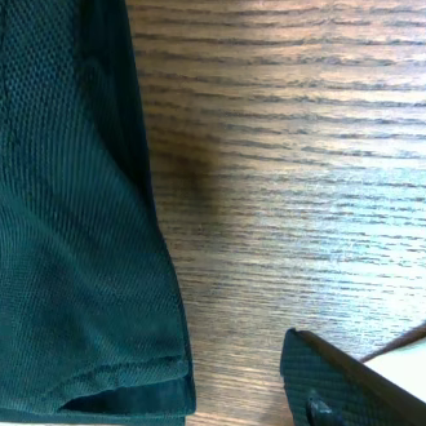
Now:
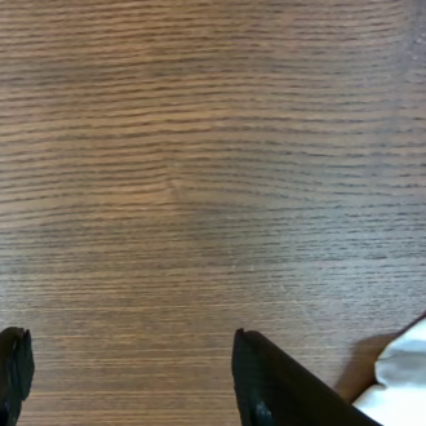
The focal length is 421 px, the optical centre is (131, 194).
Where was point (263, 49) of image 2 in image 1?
out of view
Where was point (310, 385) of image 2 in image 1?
on the gripper
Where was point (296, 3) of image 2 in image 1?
out of view
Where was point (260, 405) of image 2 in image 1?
on the gripper
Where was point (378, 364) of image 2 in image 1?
hidden
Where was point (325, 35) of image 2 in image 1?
out of view
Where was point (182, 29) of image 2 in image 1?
out of view
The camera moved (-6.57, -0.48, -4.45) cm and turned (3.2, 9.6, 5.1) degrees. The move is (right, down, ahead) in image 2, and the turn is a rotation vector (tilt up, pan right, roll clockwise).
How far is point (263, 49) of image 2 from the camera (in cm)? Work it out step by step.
Same point in image 1: out of view, so can't triangulate
Depth ≈ 13.3 cm
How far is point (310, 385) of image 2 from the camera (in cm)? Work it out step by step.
Same point in image 1: it moves with the camera, so can't triangulate
Depth ≈ 6.6 cm
